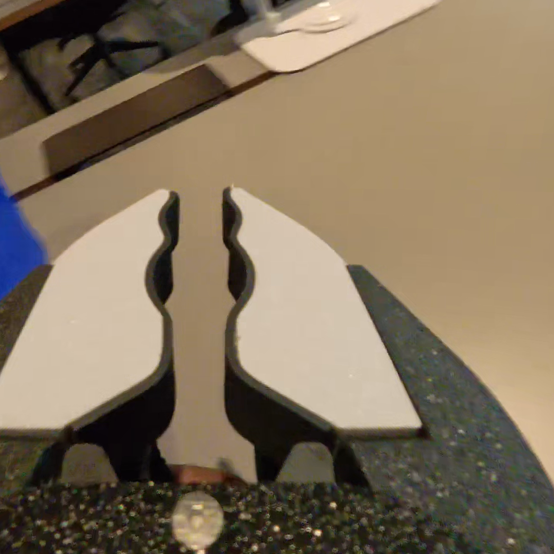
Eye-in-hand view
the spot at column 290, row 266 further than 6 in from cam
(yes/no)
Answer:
No.
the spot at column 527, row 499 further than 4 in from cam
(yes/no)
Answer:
No.
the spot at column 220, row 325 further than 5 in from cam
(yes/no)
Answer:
Yes.
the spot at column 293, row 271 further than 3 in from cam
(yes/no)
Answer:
Yes.
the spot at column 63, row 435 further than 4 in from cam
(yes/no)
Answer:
No.
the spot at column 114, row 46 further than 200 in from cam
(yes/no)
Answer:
No.
